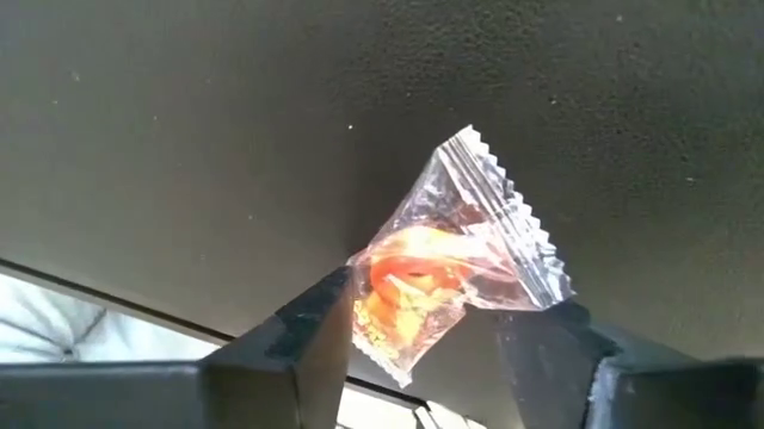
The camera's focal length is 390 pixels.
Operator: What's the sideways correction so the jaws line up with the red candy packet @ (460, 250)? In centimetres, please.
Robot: right by 0.4 cm
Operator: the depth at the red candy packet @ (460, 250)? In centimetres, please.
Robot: 8.3 cm
